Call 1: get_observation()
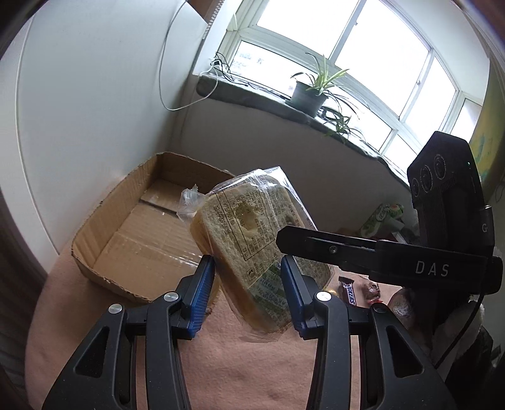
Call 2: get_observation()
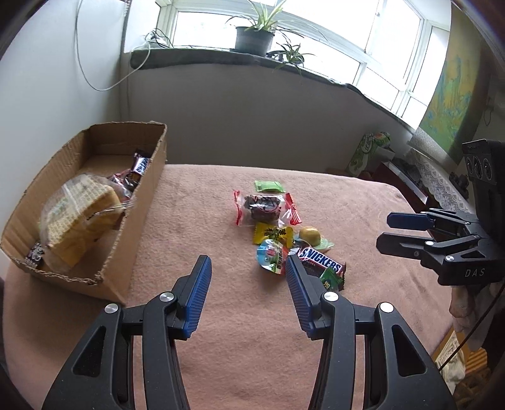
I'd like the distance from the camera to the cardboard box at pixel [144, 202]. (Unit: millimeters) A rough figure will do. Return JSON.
{"result_mm": 194}
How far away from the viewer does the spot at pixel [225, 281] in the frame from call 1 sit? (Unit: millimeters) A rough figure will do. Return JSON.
{"result_mm": 114}
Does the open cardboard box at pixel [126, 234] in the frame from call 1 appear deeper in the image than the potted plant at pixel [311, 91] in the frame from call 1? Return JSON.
{"result": false}
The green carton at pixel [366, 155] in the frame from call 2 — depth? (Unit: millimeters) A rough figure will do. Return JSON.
{"result_mm": 843}
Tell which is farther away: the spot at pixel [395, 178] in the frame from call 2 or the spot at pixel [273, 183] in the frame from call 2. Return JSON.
{"result": "spot at pixel [395, 178] in the frame from call 2"}
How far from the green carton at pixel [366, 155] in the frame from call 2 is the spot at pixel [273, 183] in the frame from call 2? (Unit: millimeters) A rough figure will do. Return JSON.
{"result_mm": 814}
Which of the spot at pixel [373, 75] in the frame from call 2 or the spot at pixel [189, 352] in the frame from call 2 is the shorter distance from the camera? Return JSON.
{"result": "spot at pixel [189, 352] in the frame from call 2"}
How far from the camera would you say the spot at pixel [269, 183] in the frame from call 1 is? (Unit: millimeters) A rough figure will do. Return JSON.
{"result_mm": 138}
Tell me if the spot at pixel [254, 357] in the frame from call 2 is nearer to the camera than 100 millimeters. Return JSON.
{"result": false}
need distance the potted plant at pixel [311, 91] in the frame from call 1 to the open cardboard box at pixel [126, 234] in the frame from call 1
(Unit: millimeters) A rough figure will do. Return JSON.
{"result_mm": 761}
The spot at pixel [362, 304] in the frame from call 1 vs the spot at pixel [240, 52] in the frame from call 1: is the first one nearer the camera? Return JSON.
{"result": true}
